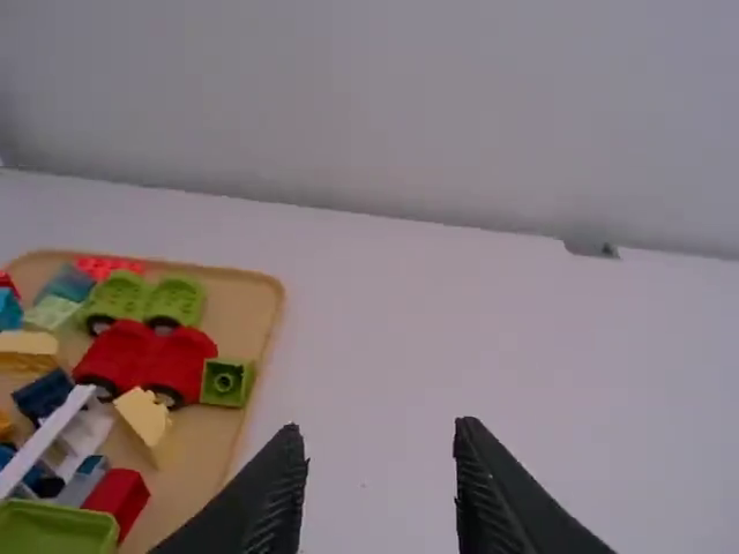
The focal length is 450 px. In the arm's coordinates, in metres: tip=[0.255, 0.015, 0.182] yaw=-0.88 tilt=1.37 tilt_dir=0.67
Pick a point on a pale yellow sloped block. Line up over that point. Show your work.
Pale yellow sloped block: pixel (143, 417)
Spot straight below the gripper: below the picture
Error right in the picture: about -0.143 m
Error up in the picture: about 0.127 m
Picture right, in the arm's axes = (cos(yaw), sin(yaw)) = (cos(-0.88), sin(-0.88)) = (0.637, -0.771)
Picture up, in the arm's axes = (-sin(yaw), cos(yaw)) = (0.771, 0.637)
Move = error right * picture right + error up * picture up = -0.143 * (0.637, -0.771) + 0.127 * (0.771, 0.637) = (0.007, 0.191) m
Goal = tip + move = (0.255, 0.015) + (0.007, 0.191) = (0.262, 0.206) m
Distance to move = sqrt(0.007^2 + 0.191^2) = 0.191 m
Lined up already (within 0.02 m)? 0.191 >= 0.02, so no
